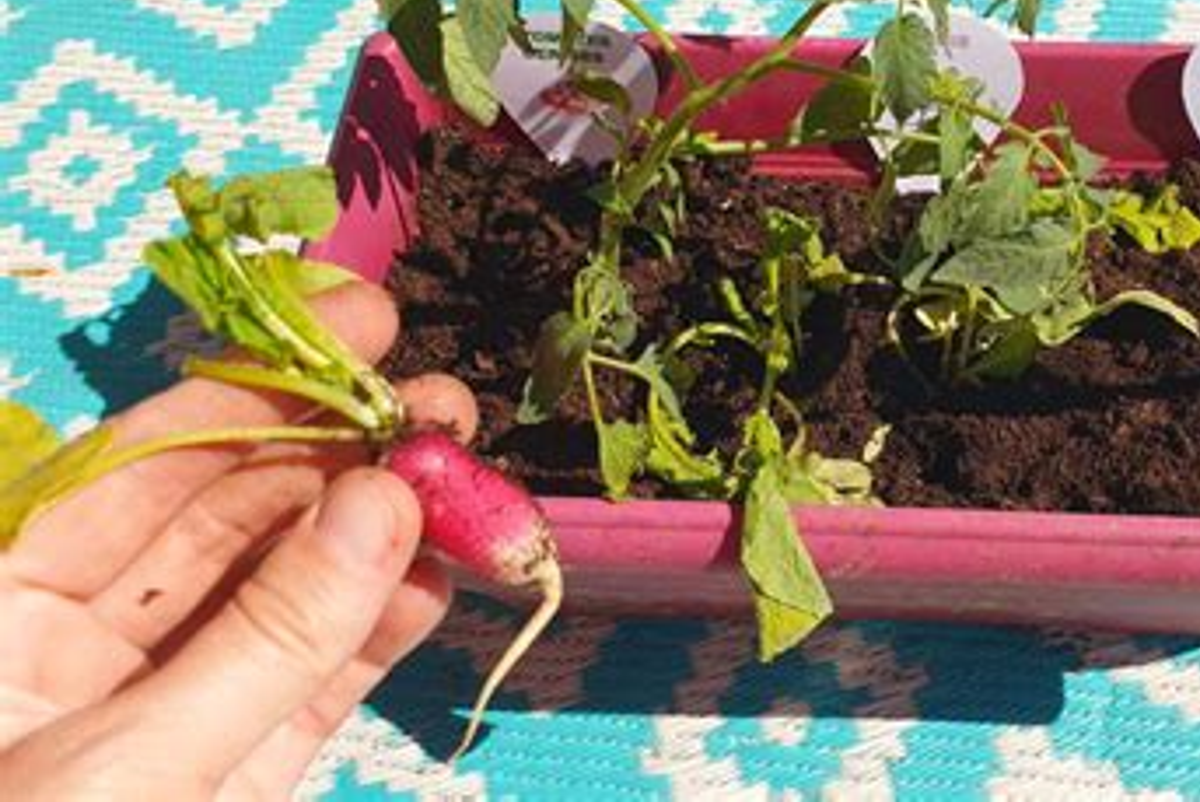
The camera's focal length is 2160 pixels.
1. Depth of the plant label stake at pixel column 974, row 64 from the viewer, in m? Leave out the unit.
0.618
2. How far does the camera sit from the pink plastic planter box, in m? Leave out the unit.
0.539
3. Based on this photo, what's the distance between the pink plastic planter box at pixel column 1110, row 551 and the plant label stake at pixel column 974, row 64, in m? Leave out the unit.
0.153
